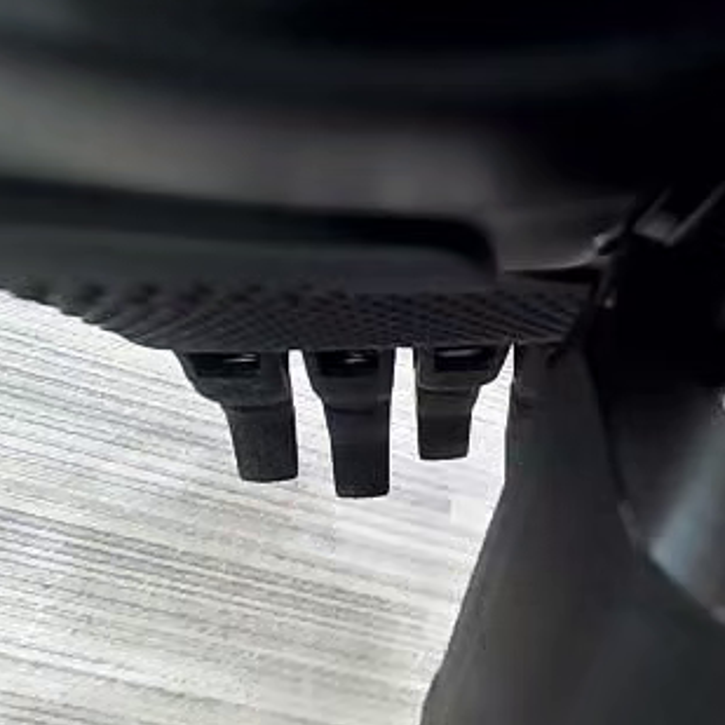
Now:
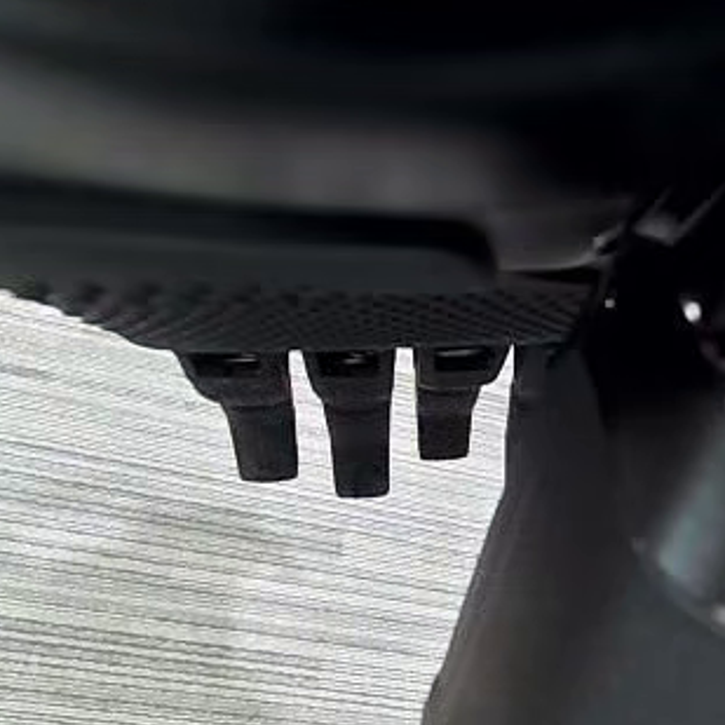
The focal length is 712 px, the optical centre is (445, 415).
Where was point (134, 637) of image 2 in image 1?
[254, 570]
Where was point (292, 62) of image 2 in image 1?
on the gripper
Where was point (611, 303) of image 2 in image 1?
on the gripper
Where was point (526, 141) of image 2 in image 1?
on the gripper
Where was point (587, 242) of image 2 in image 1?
on the gripper
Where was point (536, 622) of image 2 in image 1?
on the gripper
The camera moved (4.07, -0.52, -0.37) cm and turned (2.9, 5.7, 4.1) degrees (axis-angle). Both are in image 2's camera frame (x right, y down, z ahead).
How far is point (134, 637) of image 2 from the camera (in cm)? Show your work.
In image 1: (254, 570)
Lens distortion: small
Without the rotation = (254, 570) rotated by (-2.9, -5.7, -4.1) degrees = (186, 630)
Disparity in x = 186 − 134 = 52 px
Pixels from centre = 186 − 445 = -259 px
Depth = (focal length × move right − pixels from centre × move ahead) / disparity = (712 × 4.07 − (-259) × (-0.37)) / 52 = (2897.84 − 95.83) / 52 = 2802.01 / 52 = 53.9 cm
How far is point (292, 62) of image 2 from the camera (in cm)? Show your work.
In image 1: it moves with the camera, so can't triangulate
Depth by eye ≈ 5.3 cm
